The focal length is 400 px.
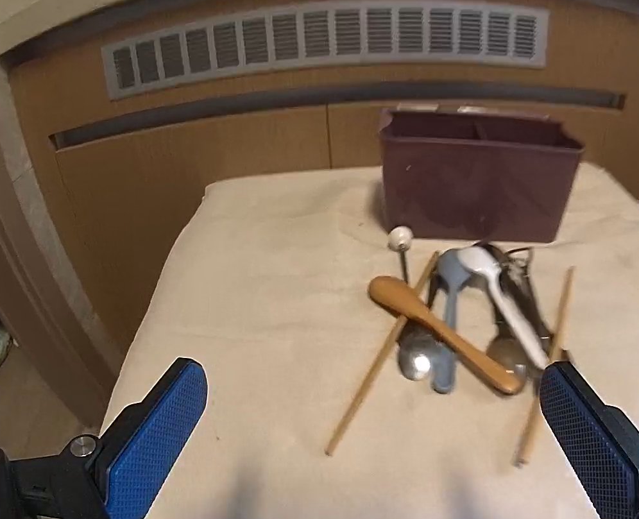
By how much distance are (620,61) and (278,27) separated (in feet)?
1.550

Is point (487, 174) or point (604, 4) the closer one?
point (487, 174)

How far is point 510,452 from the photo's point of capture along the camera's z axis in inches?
7.57

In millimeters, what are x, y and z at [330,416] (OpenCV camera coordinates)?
(5, 98, 233)

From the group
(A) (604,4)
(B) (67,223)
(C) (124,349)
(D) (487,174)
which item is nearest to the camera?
(D) (487,174)

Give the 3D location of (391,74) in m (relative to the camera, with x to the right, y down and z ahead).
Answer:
(0.083, -0.225, 0.438)

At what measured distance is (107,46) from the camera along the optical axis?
41.9 centimetres

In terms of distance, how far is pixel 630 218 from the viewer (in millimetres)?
341

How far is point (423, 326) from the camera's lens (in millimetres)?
277

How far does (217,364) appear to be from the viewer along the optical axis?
276mm

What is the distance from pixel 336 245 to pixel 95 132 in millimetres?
412

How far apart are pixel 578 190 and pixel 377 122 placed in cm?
27.3

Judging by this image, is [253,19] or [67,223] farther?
[67,223]

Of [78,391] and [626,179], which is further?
[78,391]

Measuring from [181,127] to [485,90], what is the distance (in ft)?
1.327

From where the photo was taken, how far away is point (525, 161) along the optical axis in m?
0.295

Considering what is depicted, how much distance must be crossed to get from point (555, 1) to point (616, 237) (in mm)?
311

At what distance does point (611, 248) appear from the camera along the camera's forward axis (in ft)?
1.040

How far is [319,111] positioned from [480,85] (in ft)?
0.691

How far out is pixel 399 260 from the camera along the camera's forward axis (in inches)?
13.69

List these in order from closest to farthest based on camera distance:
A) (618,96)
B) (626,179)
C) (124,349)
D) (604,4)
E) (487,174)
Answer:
(487,174), (604,4), (618,96), (626,179), (124,349)

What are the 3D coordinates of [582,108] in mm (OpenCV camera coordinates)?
(365, -213, 435)

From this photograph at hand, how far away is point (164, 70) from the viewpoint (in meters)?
0.442
